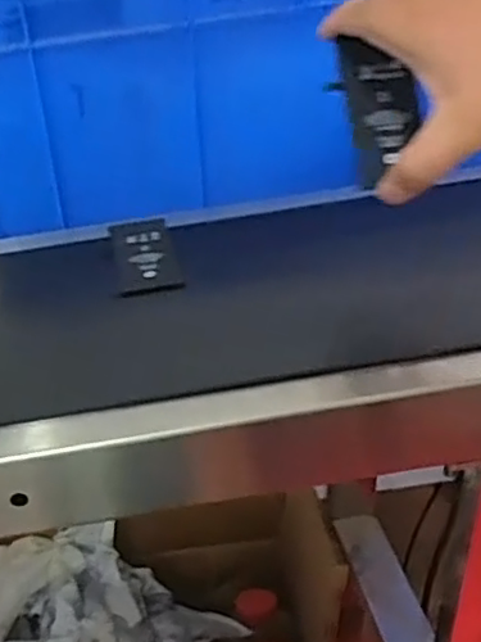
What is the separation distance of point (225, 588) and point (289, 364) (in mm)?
393

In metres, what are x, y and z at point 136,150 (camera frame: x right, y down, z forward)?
(-0.093, -0.146, 0.701)

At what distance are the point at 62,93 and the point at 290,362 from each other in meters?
0.291

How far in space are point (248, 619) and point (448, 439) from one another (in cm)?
56.4

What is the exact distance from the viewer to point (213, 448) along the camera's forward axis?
0.356m

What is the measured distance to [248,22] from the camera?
0.656 m

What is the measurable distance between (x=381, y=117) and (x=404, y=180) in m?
0.048

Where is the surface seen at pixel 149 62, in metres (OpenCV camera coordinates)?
(-0.076, -0.206, 0.660)

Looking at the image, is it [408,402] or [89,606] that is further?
[89,606]

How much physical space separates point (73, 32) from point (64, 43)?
10 mm

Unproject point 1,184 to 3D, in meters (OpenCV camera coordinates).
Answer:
(-0.211, -0.118, 0.685)

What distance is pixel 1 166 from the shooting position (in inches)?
26.71

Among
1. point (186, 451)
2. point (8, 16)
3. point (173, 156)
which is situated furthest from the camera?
point (173, 156)

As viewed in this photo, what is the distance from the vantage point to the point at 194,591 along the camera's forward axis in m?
0.875

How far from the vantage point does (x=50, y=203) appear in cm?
70.0

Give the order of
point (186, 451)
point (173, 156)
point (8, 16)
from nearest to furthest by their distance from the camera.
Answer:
point (186, 451), point (8, 16), point (173, 156)

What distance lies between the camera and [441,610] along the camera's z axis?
83.7 cm

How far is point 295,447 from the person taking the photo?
365 millimetres

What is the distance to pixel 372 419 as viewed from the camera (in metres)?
0.366

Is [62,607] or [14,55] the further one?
[62,607]

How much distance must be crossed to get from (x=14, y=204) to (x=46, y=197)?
0.097 ft

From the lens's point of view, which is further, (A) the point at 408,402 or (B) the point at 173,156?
(B) the point at 173,156

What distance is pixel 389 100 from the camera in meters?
0.436
